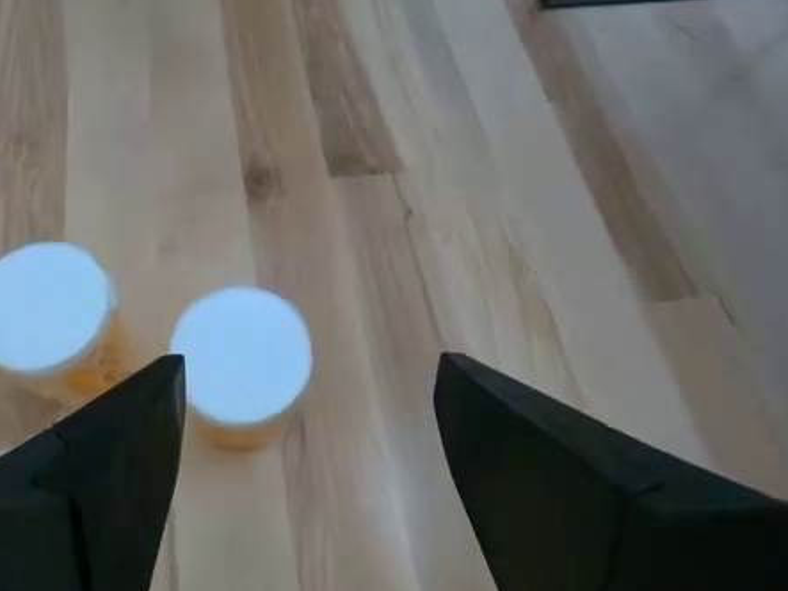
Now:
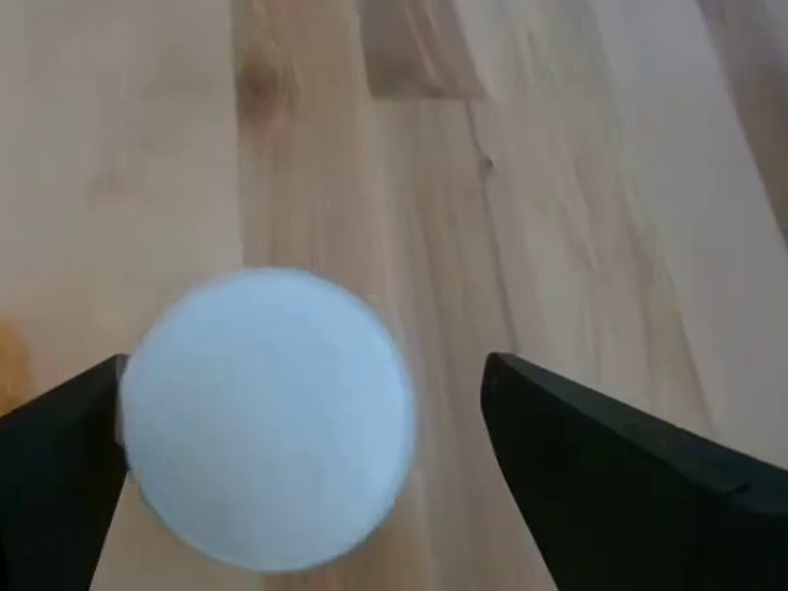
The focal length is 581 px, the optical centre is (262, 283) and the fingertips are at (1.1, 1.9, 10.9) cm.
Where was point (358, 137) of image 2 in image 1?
[324, 204]
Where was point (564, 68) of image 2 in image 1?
[457, 146]
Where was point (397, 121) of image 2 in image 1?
[348, 192]
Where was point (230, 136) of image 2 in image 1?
[242, 213]
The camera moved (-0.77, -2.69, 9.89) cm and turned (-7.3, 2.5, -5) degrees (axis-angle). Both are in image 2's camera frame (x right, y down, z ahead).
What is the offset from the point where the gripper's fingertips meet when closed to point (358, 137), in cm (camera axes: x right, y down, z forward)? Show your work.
Match in image 1: (324, 204)
Lens distortion: small
Without the rotation = (324, 204) rotated by (7.3, -2.5, 5) degrees = (310, 132)
Shift in x = 310 - 358 = -48 px
Pixels from centre = 310 - 262 = 48 px
Depth = (focal length × move right - pixels from centre × move ahead) / shift = (581 × (-0.77) - 48 × 9.89) / (-48) = (-447.37 - 474.72) / (-48) = -922.09 / (-48) = 19.2 cm
Right of the camera = (x - centre x) × depth / focal length = (358 - 262) × 19.2 / 581 = 3.2 cm
Down from the camera = (y - centre y) × depth / focal length = (137 - 283) × 19.2 / 581 = -4.8 cm
From the fingertips = (right, down, depth) - fingertips = (3.2, -4.8, 19.2) - (1.1, 1.9, 10.9) = (2.1, -6.7, 8.3) cm
Between the fingers? no
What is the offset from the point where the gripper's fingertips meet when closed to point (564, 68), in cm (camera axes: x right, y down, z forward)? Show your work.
Match in image 1: (457, 146)
Lens distortion: small
Without the rotation = (457, 146) rotated by (7.3, -2.5, 5) degrees = (450, 85)
Shift in x = 450 - 564 = -114 px
Pixels from centre = 450 - 262 = 188 px
Depth = (focal length × move right - pixels from centre × move ahead) / shift = (581 × (-0.77) - 188 × 9.89) / (-114) = (-447.37 - 1859.32) / (-114) = -2306.69 / (-114) = 20.2 cm
Right of the camera ≈ 10.6 cm
Down from the camera ≈ -7.6 cm
From the fingertips = (right, down, depth) - fingertips = (10.6, -7.6, 20.2) - (1.1, 1.9, 10.9) = (9.5, -9.5, 9.3) cm
Between the fingers? no
